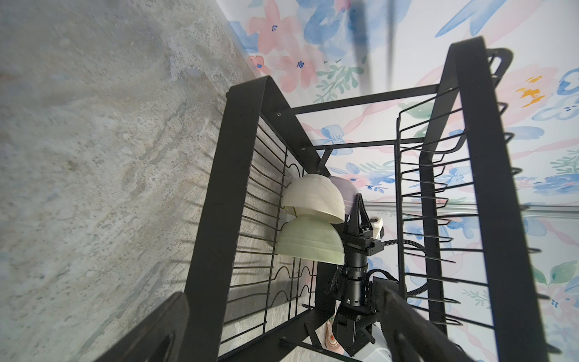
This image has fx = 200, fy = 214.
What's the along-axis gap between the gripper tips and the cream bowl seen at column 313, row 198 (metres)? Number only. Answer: 0.199
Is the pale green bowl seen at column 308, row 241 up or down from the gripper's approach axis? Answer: down
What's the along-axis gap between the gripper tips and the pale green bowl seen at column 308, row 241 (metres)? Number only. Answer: 0.160
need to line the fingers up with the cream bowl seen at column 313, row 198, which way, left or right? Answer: right
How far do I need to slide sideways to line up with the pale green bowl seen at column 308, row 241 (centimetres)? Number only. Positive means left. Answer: -3.3
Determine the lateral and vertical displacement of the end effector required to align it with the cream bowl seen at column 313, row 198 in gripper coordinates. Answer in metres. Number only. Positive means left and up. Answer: (-0.041, -0.066)
